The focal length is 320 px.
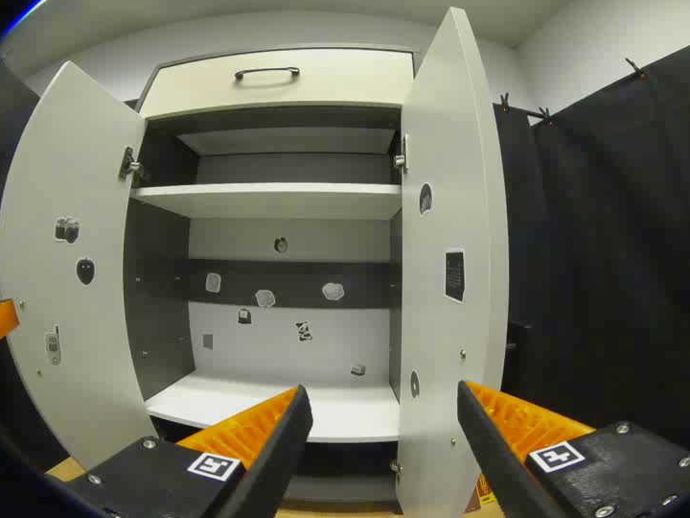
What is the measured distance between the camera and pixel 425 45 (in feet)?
4.41

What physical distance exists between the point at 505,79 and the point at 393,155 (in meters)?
1.51

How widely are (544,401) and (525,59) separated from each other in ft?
7.02

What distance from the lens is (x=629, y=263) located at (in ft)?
1.87

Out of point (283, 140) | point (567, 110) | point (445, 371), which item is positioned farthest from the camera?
point (567, 110)

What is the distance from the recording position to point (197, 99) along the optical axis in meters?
0.41

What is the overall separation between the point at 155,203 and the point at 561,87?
185.1 cm

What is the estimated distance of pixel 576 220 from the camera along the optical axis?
0.77 meters

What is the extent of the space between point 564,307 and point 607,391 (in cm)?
35.6

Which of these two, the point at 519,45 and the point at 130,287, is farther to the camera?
the point at 519,45

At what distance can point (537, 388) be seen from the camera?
795mm

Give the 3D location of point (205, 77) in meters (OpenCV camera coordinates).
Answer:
(-0.262, -0.359, 0.416)

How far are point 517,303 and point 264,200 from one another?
0.75 m

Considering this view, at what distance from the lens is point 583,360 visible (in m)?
0.68

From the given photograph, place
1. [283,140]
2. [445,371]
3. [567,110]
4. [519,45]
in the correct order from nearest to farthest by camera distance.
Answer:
[445,371] → [283,140] → [567,110] → [519,45]

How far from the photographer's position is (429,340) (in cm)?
27.5

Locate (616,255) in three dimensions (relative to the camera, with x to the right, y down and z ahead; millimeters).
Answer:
(763, 3, 614)

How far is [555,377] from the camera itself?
76.1cm

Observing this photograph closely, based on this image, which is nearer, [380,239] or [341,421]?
[341,421]

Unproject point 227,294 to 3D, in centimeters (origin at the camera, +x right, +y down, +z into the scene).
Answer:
(-26.0, 9.1, 63.8)

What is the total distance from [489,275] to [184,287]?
2.104 feet

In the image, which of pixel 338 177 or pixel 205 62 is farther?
pixel 338 177

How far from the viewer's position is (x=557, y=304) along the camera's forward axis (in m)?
0.81
